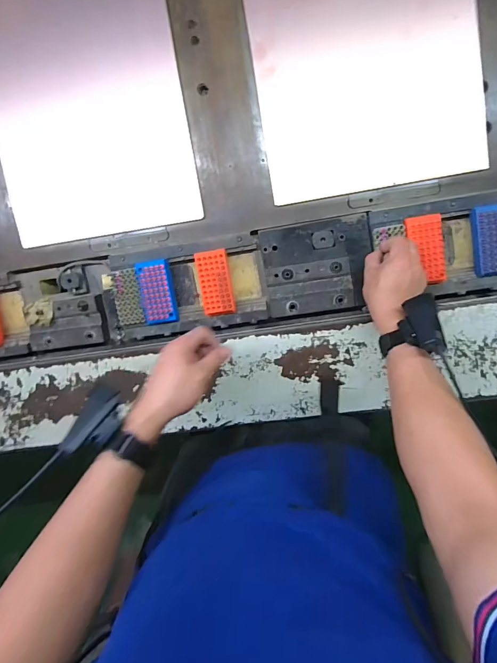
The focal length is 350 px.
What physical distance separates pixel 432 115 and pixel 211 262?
0.438m

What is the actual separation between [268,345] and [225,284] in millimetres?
132

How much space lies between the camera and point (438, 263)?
0.558 metres

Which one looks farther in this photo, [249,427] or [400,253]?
[249,427]

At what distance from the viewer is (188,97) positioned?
0.546m

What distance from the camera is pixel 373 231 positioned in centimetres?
56.3

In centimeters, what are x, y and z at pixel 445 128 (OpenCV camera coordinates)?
(31.7, -32.7, 50.7)

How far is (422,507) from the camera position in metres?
0.385

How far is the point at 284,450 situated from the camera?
0.483 metres

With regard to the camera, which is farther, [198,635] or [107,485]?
[107,485]

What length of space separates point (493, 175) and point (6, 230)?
86.1cm

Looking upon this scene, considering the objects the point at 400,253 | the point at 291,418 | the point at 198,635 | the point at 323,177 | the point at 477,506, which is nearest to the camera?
the point at 198,635

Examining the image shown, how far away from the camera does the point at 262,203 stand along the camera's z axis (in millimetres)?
579

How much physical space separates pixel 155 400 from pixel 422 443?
30.1 centimetres

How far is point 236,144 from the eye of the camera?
55.7 centimetres

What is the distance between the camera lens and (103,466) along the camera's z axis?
390mm

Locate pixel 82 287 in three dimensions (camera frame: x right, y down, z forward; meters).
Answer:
(-0.315, -0.090, 0.683)

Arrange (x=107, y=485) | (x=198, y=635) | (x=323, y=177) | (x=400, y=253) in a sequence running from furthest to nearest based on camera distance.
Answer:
(x=323, y=177)
(x=400, y=253)
(x=107, y=485)
(x=198, y=635)

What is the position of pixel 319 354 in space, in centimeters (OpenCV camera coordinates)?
(12.1, 3.3, 59.3)

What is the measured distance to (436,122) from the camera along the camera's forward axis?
1.666 ft

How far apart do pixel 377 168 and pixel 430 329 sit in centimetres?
29.1

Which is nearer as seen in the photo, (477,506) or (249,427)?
(477,506)

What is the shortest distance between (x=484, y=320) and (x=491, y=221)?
0.520ft
